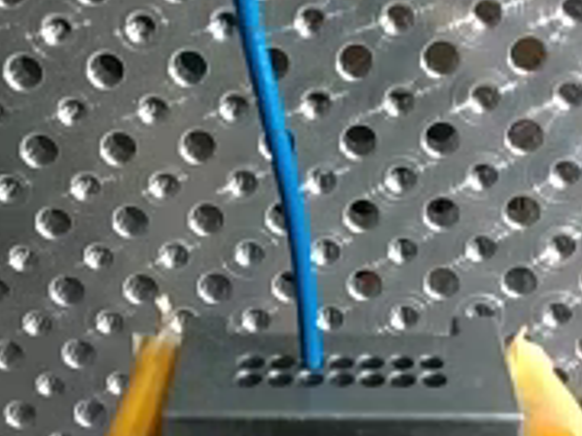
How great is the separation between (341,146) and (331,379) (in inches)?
5.16

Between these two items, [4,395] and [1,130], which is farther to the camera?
[4,395]

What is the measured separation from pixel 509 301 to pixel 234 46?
0.10 m

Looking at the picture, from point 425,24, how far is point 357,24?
1.6cm

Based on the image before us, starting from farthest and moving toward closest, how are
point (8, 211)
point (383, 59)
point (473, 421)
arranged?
point (8, 211) → point (383, 59) → point (473, 421)

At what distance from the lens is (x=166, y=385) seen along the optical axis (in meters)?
0.12

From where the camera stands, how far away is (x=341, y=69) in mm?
232

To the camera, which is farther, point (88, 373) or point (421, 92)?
point (88, 373)

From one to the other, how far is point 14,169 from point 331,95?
0.08 metres

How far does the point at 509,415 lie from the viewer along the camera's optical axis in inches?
4.21

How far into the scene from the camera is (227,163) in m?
0.24

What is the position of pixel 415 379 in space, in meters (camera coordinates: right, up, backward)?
(0.015, -0.019, -0.114)

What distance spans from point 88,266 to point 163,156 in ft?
0.13

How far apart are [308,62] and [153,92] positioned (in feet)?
0.13

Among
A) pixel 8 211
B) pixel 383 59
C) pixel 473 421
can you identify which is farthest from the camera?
pixel 8 211

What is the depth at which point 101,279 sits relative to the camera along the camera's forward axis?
261 mm

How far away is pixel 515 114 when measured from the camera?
0.23 meters

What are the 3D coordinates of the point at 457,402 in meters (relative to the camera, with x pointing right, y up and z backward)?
(0.019, -0.021, -0.109)

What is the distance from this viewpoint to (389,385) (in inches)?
4.41

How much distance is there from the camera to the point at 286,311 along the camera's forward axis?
261 millimetres

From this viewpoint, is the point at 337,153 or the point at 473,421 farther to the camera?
the point at 337,153

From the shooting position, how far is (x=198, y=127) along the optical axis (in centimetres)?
24.1

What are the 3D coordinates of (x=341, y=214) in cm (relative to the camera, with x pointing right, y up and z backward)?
(1.3, 0.1, -24.7)
